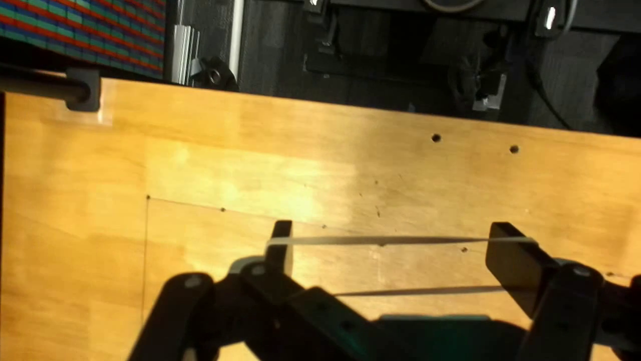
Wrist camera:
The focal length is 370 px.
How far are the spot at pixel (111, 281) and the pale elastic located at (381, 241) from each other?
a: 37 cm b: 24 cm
a

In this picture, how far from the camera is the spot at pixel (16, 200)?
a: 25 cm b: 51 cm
b

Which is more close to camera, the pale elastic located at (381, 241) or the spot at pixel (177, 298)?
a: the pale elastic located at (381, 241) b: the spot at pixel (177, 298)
b

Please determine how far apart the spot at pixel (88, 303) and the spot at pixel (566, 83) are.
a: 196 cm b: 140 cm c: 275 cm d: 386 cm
b

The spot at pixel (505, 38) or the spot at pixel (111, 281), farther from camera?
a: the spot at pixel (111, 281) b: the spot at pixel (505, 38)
a

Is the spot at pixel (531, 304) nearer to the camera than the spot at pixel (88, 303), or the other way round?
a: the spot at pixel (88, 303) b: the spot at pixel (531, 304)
b

